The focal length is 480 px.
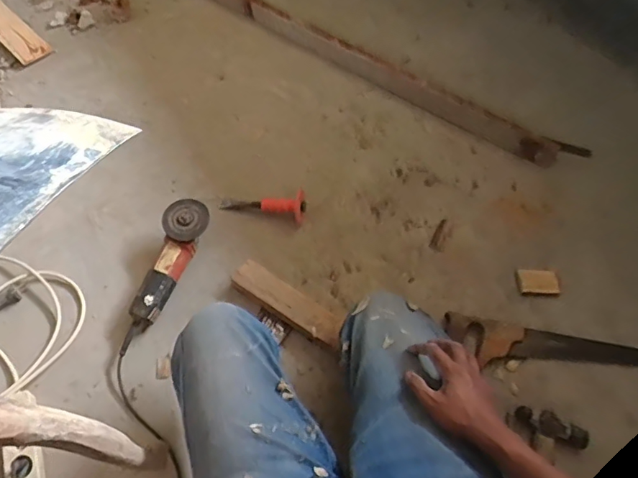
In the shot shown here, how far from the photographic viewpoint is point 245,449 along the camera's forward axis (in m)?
0.599

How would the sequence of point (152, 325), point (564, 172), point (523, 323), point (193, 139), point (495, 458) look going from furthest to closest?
1. point (564, 172)
2. point (193, 139)
3. point (523, 323)
4. point (152, 325)
5. point (495, 458)

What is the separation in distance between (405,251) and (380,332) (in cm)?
37.0

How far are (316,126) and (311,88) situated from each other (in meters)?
0.120

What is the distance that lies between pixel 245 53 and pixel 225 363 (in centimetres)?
101.2

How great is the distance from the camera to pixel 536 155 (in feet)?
4.106

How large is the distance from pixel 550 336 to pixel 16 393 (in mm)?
1013

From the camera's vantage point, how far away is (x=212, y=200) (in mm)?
1126

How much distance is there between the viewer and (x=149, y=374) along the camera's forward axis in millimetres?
910

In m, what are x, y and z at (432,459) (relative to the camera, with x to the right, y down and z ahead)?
(0.128, 0.258, 0.603)

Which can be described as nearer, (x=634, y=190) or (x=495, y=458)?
(x=495, y=458)

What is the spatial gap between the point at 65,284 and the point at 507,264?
968mm

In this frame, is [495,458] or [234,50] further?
[234,50]

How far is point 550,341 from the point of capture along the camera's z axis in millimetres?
997

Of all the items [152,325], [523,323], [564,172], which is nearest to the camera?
[152,325]

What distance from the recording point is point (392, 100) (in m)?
1.291

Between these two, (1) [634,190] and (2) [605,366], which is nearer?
(2) [605,366]

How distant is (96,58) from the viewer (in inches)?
52.32

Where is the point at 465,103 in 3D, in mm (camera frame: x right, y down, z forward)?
(345, -331, 1231)

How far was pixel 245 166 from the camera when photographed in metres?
1.164

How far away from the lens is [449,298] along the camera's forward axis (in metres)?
1.058

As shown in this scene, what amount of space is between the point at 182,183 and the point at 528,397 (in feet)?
2.755

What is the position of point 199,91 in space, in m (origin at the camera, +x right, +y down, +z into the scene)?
(-0.318, -0.392, 1.232)
